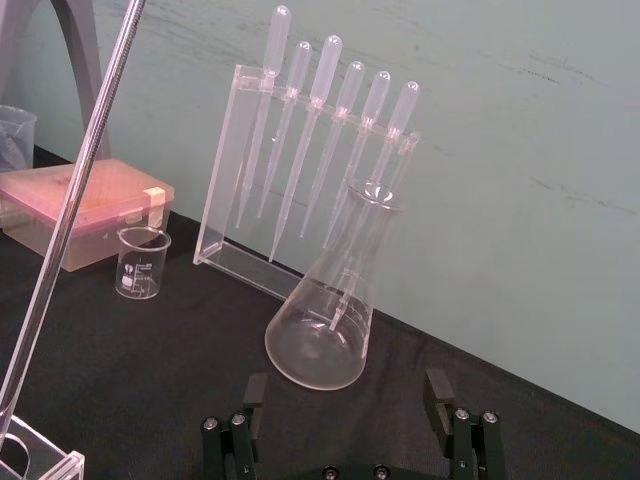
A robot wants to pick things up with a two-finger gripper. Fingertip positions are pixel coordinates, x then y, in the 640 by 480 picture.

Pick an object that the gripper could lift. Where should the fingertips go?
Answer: [[99, 263], [179, 269]]

